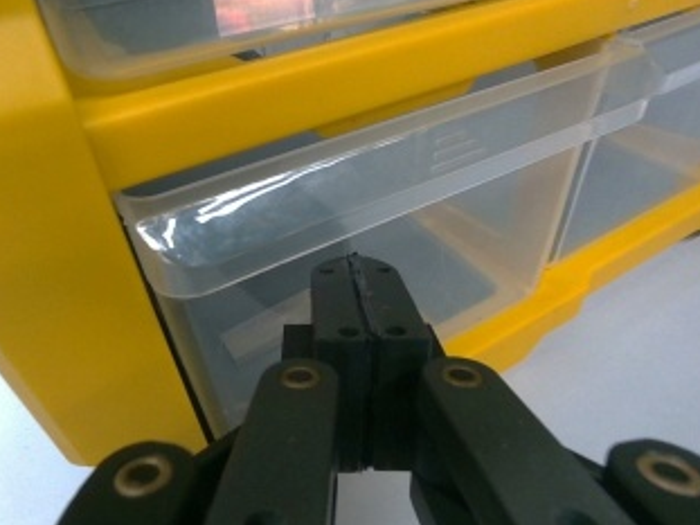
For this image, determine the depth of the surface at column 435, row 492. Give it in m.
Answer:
It's about 0.070 m away.
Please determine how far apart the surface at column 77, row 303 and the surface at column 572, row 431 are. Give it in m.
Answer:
Estimated: 0.148 m.
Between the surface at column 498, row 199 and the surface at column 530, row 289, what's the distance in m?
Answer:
Somewhere around 0.043 m.
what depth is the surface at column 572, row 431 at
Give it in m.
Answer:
Maybe 0.158 m.
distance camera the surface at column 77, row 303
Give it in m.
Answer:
0.069 m.
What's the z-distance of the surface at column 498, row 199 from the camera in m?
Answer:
Looks like 0.141 m.
